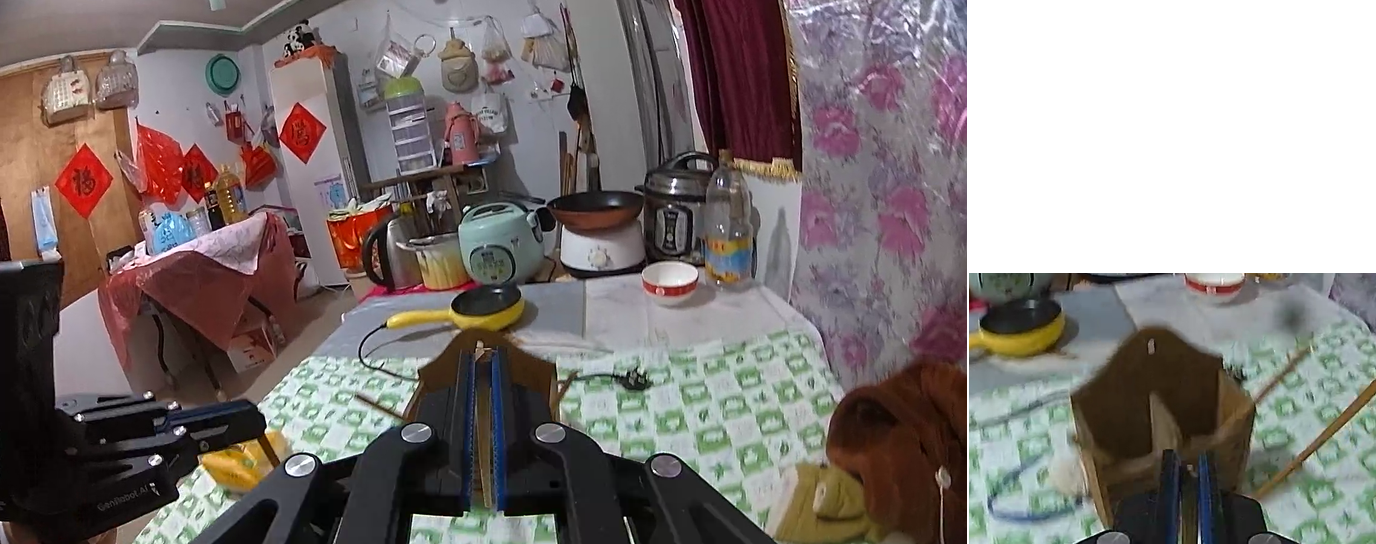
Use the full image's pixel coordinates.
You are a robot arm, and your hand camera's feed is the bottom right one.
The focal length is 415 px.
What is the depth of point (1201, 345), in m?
0.69
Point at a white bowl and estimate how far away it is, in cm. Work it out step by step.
Location: (1214, 282)
Endpoints: (1184, 282), (1244, 282)
Span in the image = 1244 - 1184 = 60 px
Actual span: about 11.6 cm
Depth = focal length * actual span / span in the image = 415 * 11.6 / 60 = 80.2 cm
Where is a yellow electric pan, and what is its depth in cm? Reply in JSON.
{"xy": [1016, 329], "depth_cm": 63.5}
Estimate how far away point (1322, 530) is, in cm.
38.7
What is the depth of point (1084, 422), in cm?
32.4
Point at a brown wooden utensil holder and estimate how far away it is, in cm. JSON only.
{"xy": [1164, 416], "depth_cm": 34.2}
